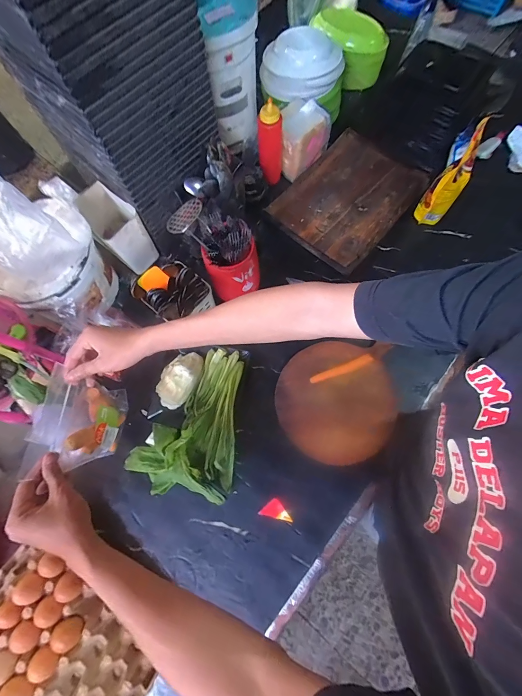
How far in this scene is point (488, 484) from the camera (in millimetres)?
248

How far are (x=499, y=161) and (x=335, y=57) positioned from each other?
0.53 metres

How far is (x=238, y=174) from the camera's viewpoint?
0.68m

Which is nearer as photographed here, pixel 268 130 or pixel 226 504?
pixel 226 504

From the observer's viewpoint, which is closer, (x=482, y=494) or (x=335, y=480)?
(x=482, y=494)

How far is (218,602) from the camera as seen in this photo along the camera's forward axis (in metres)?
0.55

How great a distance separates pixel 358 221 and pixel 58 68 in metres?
0.64

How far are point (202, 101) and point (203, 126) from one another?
0.134 feet

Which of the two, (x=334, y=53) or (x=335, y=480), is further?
(x=334, y=53)

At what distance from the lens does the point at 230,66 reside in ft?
2.21

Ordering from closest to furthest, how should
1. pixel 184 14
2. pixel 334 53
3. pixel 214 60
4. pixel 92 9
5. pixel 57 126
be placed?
pixel 92 9
pixel 184 14
pixel 57 126
pixel 214 60
pixel 334 53

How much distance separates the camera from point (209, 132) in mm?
626

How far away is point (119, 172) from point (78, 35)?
176 millimetres

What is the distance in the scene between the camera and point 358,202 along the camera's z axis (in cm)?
77.8

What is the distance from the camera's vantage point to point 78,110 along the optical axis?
0.44 m

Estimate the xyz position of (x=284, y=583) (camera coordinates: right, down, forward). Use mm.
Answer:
(45, 448, 567)

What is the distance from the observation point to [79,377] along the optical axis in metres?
0.46

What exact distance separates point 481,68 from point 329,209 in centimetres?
41.7

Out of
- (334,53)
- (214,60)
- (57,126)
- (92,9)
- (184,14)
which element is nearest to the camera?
(92,9)

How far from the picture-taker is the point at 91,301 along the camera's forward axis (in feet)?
2.22

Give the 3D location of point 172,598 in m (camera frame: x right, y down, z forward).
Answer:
(-0.103, 0.291, 0.348)

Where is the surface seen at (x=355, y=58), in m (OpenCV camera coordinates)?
(0.267, -0.824, 0.849)

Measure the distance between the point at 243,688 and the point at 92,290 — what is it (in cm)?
68.4
